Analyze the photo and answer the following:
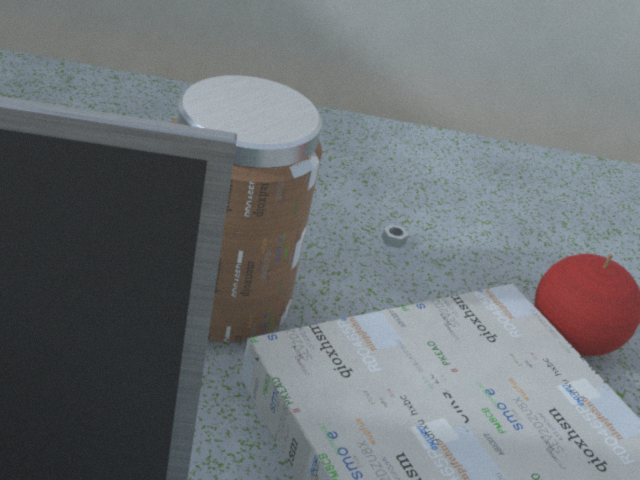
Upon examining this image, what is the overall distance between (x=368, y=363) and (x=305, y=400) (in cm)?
4.9

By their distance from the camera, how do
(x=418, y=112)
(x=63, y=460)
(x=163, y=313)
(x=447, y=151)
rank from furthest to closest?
1. (x=418, y=112)
2. (x=447, y=151)
3. (x=63, y=460)
4. (x=163, y=313)

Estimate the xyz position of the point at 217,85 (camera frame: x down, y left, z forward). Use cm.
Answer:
(-8.7, 5.8, 50.6)

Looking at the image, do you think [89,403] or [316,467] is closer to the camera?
[89,403]

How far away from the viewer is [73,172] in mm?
314

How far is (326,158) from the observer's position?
74.0cm

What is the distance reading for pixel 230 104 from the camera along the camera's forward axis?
19.32 inches

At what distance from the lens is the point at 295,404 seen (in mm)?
470

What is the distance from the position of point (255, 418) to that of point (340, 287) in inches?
5.33

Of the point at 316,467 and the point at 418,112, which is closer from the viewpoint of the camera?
the point at 316,467

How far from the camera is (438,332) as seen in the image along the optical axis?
53.7cm

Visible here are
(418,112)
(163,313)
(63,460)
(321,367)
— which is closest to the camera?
(163,313)

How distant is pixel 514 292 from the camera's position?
1.913ft

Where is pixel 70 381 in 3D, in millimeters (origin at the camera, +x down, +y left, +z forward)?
(56, 99, 358)

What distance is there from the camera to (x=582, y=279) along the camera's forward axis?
564mm

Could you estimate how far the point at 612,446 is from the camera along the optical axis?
48.7cm

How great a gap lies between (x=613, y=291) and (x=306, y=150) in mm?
220

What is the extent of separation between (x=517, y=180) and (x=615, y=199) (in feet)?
0.284

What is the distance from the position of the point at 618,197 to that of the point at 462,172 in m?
0.139

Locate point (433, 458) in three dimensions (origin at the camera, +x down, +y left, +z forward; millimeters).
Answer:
(111, -58, 458)

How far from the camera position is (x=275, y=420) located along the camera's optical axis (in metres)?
0.486

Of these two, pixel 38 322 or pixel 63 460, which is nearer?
pixel 38 322

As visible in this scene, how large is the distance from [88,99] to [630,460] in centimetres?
50.4
